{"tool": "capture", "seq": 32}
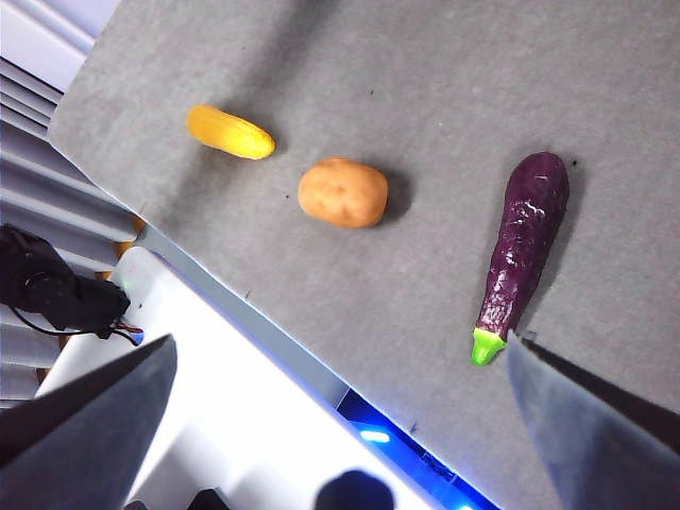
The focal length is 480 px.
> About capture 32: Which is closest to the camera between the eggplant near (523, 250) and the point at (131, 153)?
The eggplant near (523, 250)
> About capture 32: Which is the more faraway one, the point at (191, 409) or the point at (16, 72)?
The point at (16, 72)
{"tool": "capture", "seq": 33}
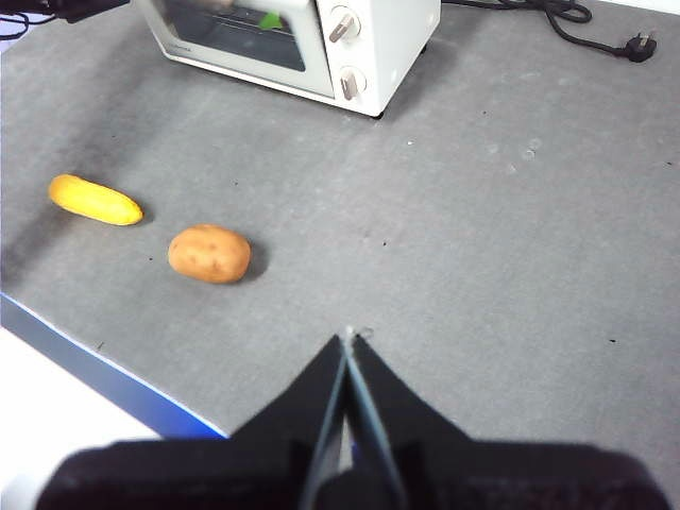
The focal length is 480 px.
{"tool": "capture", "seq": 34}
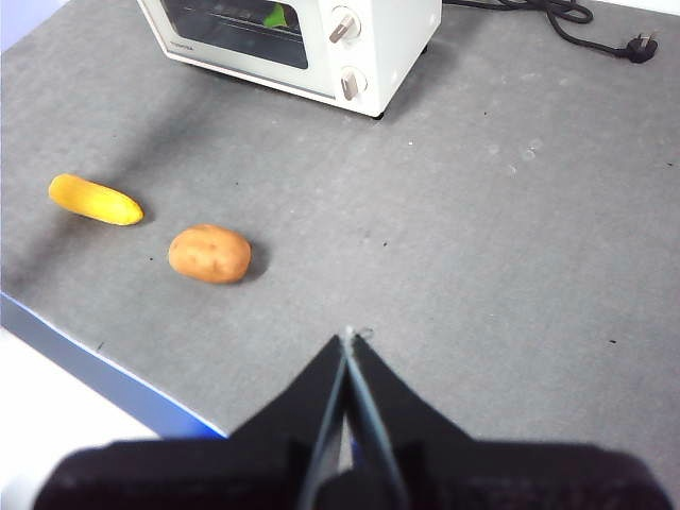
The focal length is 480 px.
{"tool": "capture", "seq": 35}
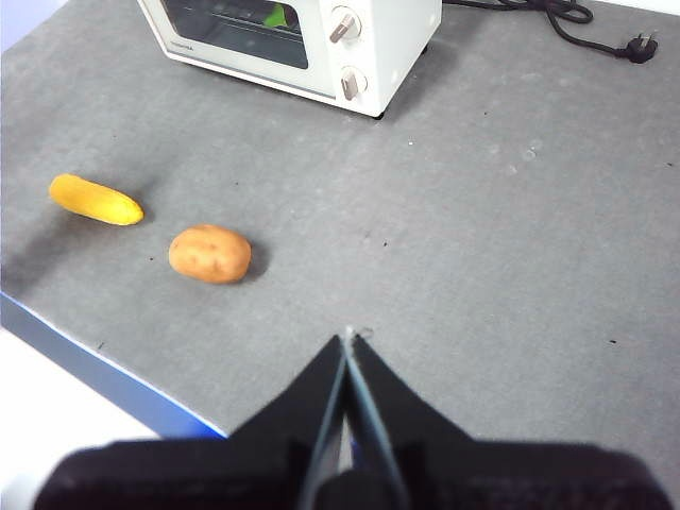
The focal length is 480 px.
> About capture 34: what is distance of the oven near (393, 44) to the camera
~57.6 centimeters
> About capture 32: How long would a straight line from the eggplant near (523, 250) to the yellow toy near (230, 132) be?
~34.0 centimeters
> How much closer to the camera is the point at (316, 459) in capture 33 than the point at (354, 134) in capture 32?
41.7 centimeters
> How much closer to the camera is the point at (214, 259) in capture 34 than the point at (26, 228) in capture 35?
11.2 centimeters
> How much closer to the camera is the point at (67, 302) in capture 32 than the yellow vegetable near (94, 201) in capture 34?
8.6 centimeters
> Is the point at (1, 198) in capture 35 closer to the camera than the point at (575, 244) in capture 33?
No
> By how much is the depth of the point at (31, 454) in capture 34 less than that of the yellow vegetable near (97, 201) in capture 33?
11.2 centimeters
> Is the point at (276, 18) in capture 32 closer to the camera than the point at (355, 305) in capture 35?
No
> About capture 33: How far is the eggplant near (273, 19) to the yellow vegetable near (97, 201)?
~30.6 centimeters
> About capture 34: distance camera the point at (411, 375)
~47.0 centimeters
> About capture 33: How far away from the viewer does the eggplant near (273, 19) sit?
~58.5 centimeters
